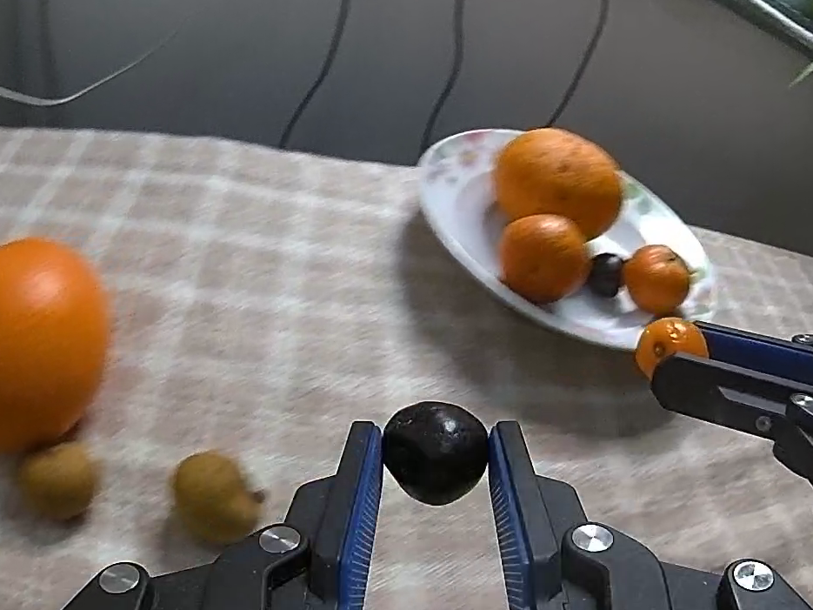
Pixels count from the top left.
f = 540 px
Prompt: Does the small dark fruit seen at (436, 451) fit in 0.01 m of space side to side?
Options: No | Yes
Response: No

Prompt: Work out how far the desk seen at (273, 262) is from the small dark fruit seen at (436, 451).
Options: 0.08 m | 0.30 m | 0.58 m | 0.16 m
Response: 0.16 m

